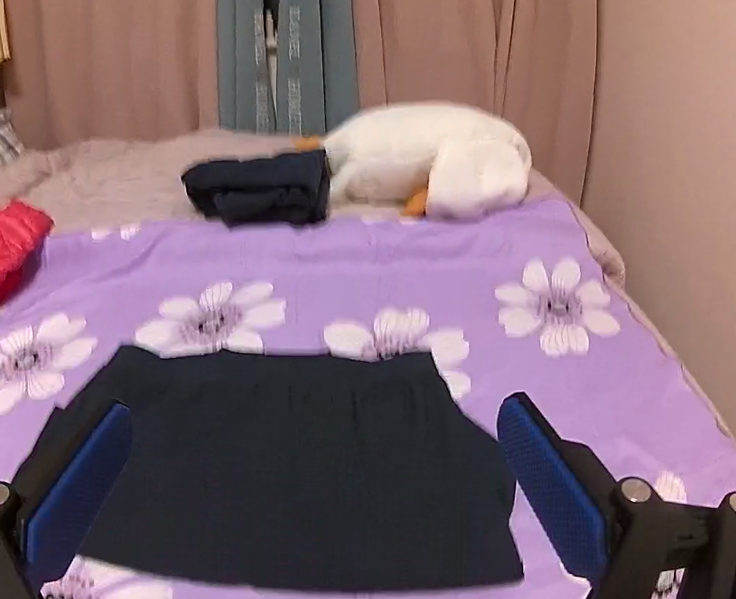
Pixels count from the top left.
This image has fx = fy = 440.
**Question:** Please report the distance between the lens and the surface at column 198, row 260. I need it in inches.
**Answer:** 32.4

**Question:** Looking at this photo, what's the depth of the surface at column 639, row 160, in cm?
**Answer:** 117.3

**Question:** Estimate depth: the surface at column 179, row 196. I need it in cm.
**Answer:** 100.3

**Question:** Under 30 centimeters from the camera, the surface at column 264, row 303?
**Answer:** No.

